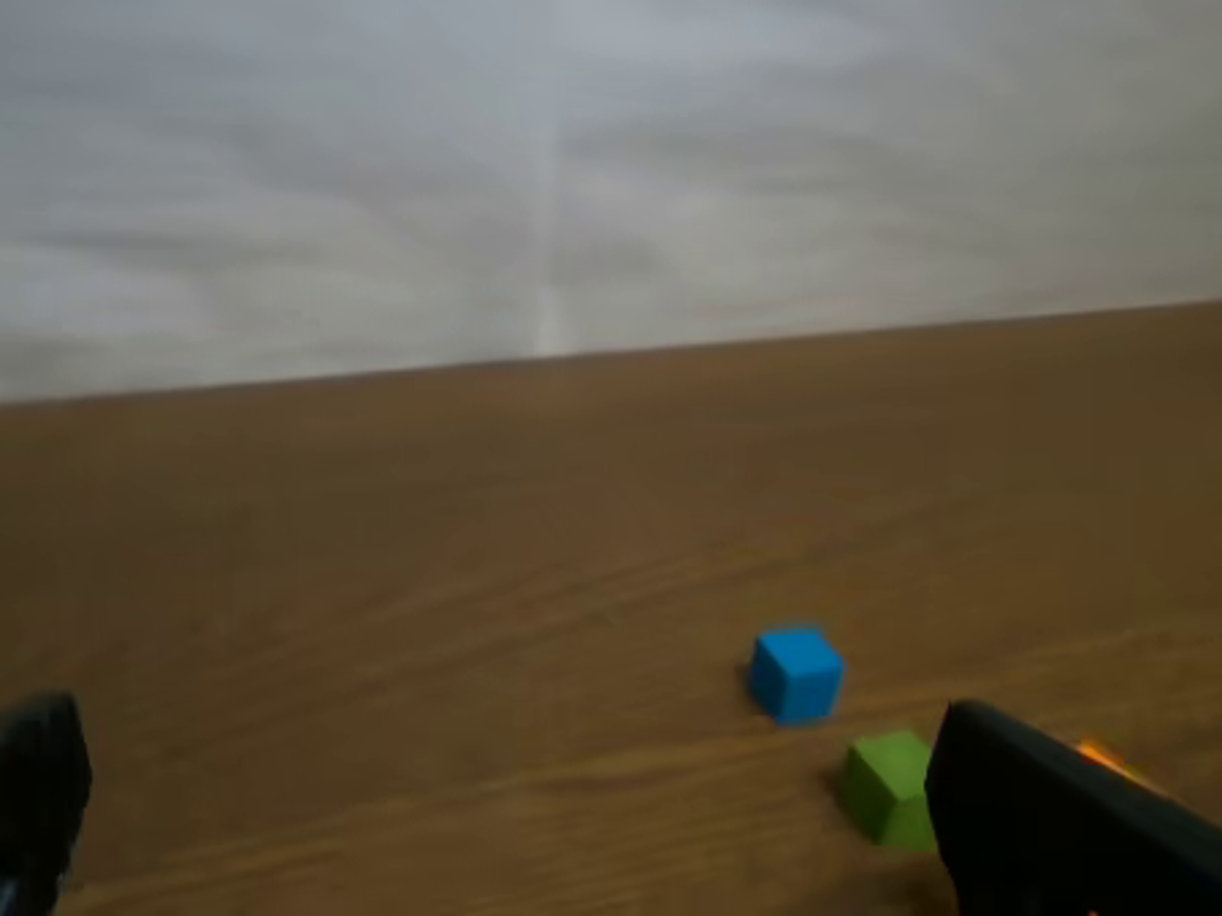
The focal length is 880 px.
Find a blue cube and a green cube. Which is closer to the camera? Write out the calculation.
Blue cube: pixel (797, 662), depth ≈ 35.7 cm
Green cube: pixel (881, 784), depth ≈ 30.8 cm
Depths: 30.8 < 35.7
Answer: green cube
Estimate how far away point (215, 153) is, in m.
0.560
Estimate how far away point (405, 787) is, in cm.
32.4
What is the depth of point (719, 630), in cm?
41.2
